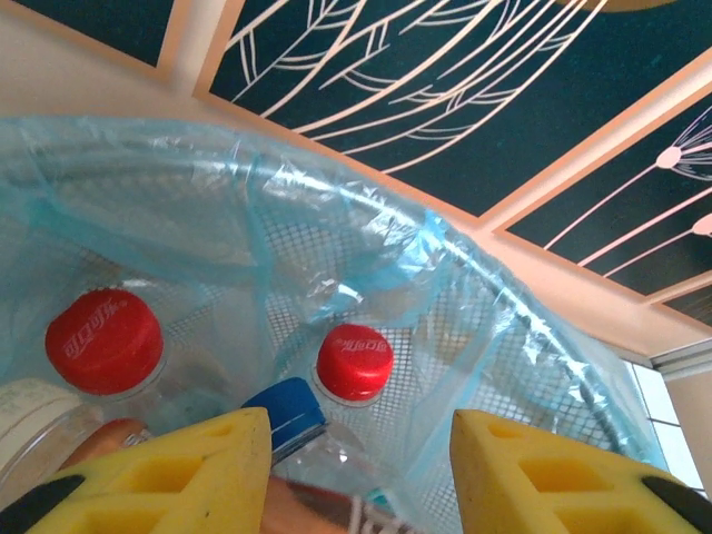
The gripper is, relative to the red cap at 105,342 in this image, on the right.
The blue cap at 297,419 is placed, relative to the red cap at 105,342, to the right in this shot.
